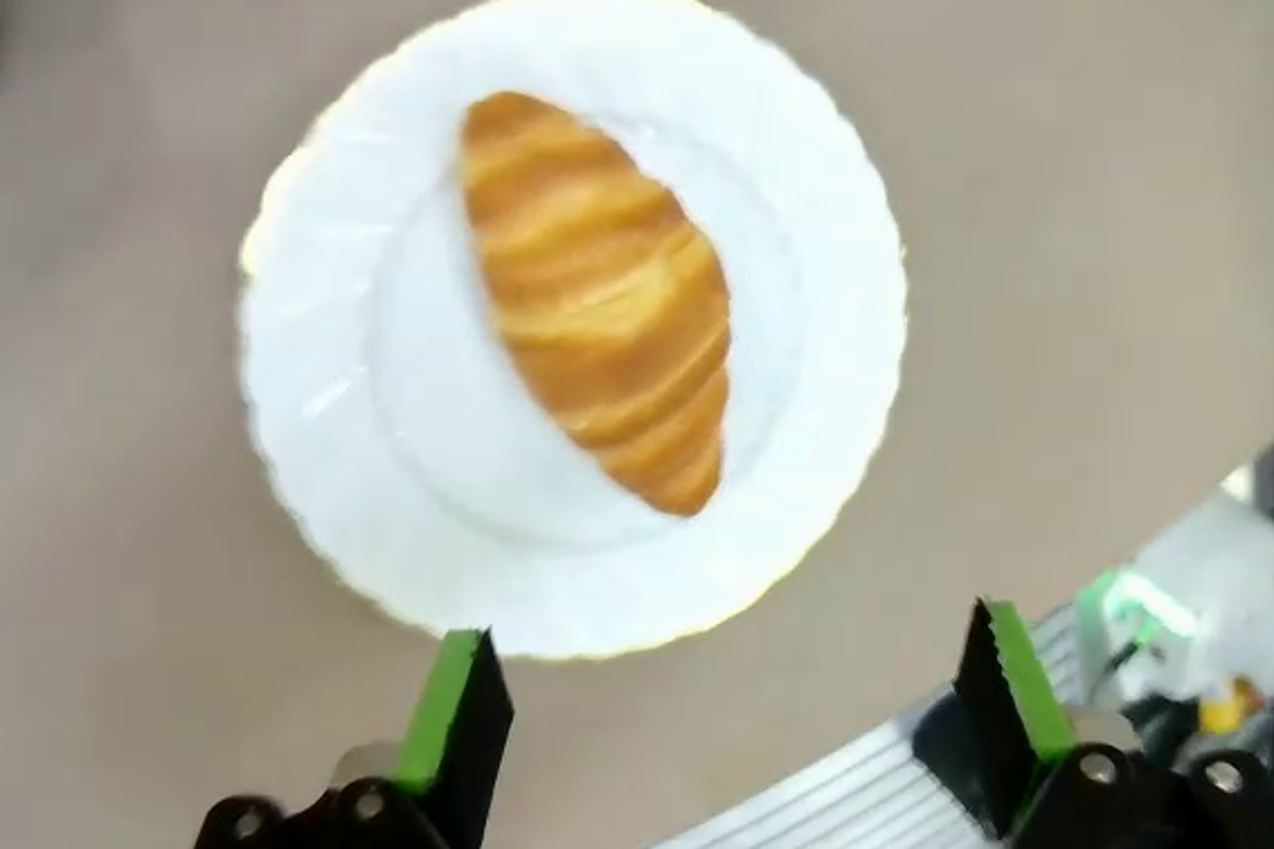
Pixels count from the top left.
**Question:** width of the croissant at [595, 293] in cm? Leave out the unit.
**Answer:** 7

